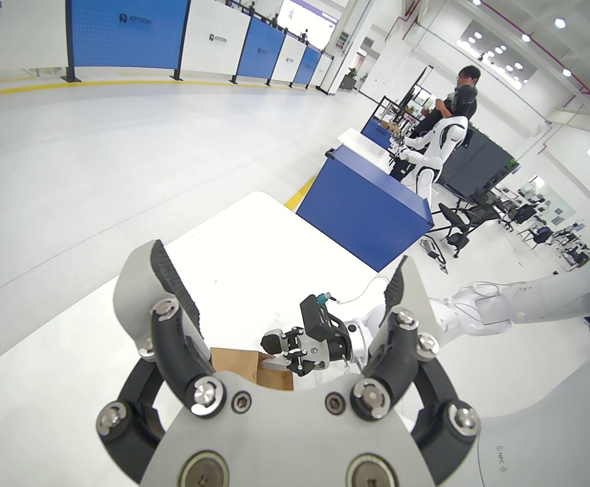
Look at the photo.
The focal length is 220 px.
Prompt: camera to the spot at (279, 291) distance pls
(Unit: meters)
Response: It's 0.579 meters away.

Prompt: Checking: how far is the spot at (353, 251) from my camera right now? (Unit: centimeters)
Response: 131.0 centimeters from the camera.

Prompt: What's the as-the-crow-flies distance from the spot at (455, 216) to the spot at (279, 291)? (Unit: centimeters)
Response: It's about 331.0 centimeters.

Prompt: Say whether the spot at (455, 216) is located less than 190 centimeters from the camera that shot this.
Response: no

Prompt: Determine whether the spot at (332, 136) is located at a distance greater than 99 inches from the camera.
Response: yes

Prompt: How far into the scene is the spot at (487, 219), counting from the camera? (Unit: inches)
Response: The depth is 112.8 inches.

